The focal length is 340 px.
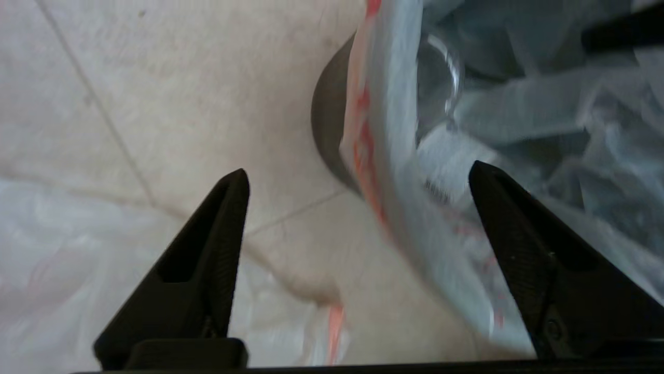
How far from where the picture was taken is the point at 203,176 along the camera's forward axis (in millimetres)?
426

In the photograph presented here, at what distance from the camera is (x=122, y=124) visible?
0.40m

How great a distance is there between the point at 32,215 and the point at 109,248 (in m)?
0.09

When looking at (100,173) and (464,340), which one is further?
(464,340)

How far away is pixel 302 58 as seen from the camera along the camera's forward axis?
0.45 m

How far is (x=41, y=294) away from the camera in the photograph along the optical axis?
0.33 meters

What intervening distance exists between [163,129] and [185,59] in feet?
0.29

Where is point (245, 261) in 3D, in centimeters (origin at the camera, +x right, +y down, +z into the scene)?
(-10.7, 8.8, 42.0)

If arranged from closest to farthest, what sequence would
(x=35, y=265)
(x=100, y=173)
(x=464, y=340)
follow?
1. (x=35, y=265)
2. (x=100, y=173)
3. (x=464, y=340)

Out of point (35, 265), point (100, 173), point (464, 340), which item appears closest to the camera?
point (35, 265)

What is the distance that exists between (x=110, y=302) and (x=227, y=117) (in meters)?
0.24

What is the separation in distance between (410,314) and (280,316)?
227mm

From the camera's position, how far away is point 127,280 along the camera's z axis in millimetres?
329

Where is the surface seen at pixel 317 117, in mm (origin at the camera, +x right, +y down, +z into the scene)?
(-20, -96, 450)

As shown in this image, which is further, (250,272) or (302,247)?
(302,247)

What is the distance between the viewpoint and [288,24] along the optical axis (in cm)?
44.0

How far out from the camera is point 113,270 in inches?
13.07

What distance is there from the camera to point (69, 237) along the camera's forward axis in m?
0.36

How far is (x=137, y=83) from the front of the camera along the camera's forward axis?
0.40 meters

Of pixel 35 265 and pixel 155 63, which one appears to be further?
pixel 155 63

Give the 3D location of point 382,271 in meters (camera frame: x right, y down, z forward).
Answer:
(0.073, 0.120, 0.504)

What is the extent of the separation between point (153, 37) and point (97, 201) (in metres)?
0.20

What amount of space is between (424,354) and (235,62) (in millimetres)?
515
